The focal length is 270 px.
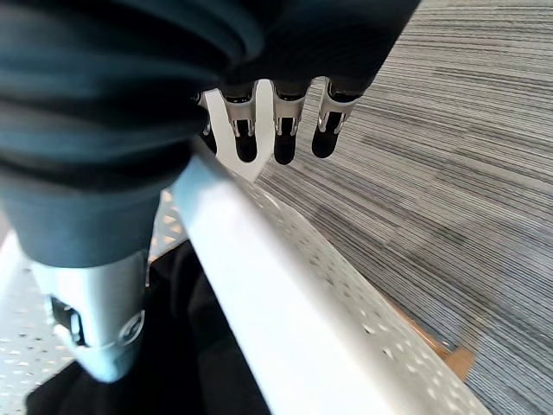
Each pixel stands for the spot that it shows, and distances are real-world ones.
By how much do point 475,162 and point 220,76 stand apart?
0.589 m

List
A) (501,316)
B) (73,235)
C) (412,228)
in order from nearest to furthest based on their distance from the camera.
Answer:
(73,235), (501,316), (412,228)

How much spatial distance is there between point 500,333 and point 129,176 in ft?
1.865

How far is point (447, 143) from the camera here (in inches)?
21.14

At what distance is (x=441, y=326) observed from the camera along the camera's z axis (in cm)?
47.4

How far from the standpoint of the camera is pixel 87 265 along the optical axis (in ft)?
0.212

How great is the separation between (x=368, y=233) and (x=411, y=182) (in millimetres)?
132

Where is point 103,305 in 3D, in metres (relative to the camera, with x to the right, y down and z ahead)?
(-0.041, 0.022, 0.070)

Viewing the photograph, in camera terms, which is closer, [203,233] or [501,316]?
[203,233]

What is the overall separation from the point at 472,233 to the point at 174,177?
56.2 centimetres

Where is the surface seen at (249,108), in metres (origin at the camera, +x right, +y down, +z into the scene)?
(-0.008, -0.060, 0.147)

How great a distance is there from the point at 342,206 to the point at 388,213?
0.105 meters

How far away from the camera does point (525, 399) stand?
387 mm

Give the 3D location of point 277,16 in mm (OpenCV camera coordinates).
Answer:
(3, -44, 59)

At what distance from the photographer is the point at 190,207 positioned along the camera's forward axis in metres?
0.073

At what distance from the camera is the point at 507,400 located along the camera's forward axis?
0.398 meters

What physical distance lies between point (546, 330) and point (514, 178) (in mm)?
241

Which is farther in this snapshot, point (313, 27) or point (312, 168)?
point (312, 168)

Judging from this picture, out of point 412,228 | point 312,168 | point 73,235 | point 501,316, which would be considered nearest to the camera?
point 73,235

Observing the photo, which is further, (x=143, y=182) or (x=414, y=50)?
(x=414, y=50)

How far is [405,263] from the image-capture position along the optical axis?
1.742ft

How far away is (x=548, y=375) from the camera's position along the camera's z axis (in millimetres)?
379

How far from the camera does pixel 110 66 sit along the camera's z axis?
0.047 metres
